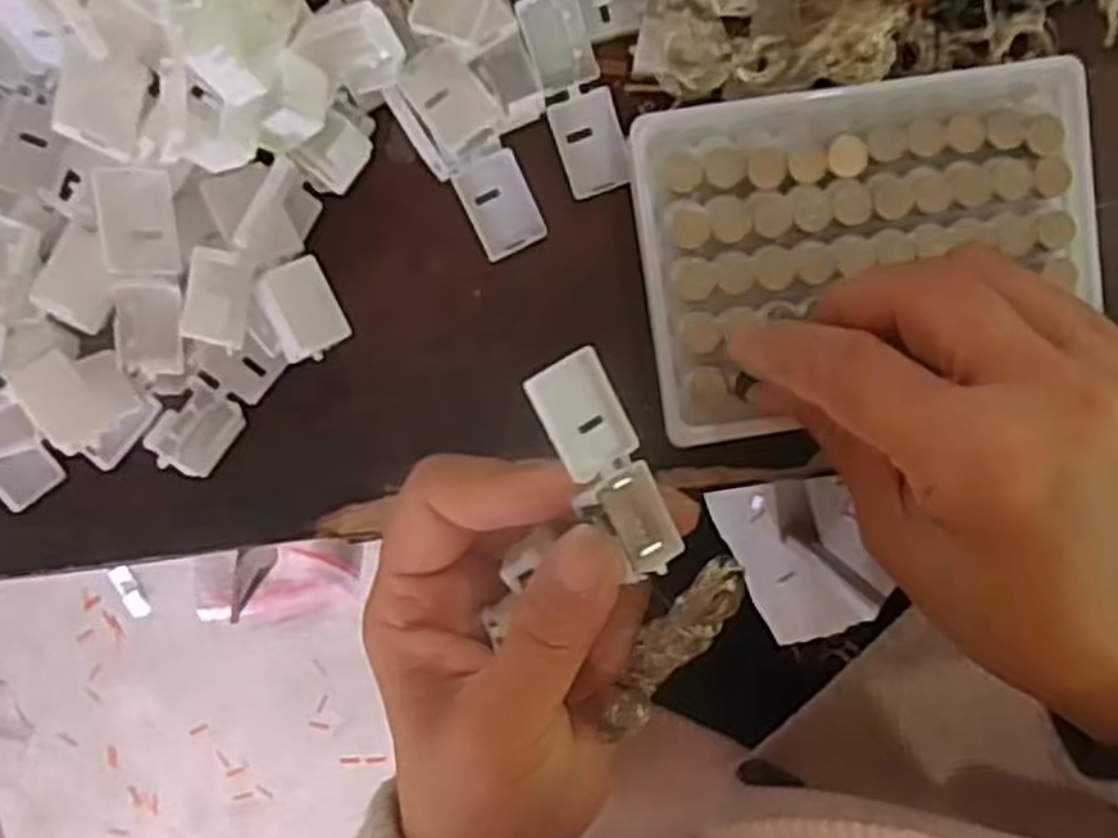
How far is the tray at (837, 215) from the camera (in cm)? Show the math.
Opposite edges: (642, 279), (1096, 215)
True span ≈ 13.3 cm
Apparent span = √((1096 - 642)² + (279 - 215)²) = 458 px
Focal length ≈ 980 px
Depth = focal length · true span / apparent span = 980 · 13.3 / 458 = 28.5 cm
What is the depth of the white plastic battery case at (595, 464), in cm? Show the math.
Opposite edges: (556, 362), (661, 576)
True span ≈ 5.8 cm
Apparent span = √((661 - 556)² + (576 - 362)²) = 238 px
Depth = focal length · true span / apparent span = 980 · 5.8 / 238 = 23.9 cm
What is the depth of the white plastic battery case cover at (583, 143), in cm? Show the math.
Opposite edges: (574, 92), (607, 193)
True span ≈ 3.2 cm
Apparent span = √((607 - 574)² + (193 - 92)²) = 106 px
Depth = focal length · true span / apparent span = 980 · 3.2 / 106 = 29.6 cm
